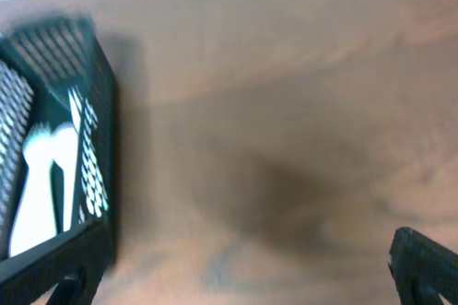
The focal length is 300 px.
Ignoring sideways offset, the black basket seen at (49, 57) is ahead of the fingertips along the tool axis by 0.301m.
Pointing the fingers straight at the black basket seen at (49, 57) calls for a shift of 0.248m left and 0.009m up.
